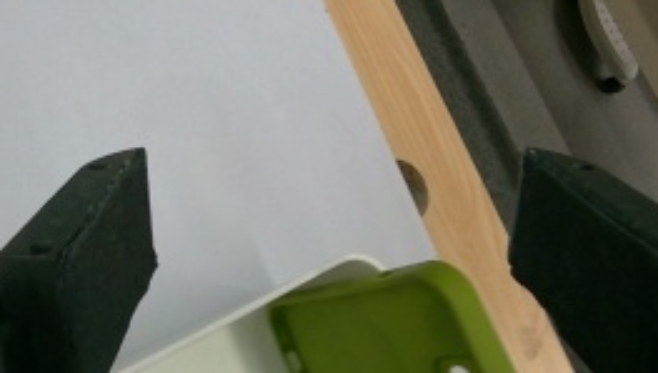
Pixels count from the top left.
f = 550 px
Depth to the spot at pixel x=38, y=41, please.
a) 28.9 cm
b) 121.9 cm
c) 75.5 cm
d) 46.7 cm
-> a
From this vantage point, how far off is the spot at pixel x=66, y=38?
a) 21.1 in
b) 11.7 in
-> b
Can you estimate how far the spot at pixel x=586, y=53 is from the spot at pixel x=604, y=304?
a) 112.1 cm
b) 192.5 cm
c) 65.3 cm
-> b
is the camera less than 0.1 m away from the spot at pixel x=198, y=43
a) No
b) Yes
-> a
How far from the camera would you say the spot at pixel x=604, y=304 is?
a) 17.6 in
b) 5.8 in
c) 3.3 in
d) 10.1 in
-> c
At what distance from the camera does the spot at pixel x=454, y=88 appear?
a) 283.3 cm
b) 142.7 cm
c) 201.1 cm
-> b
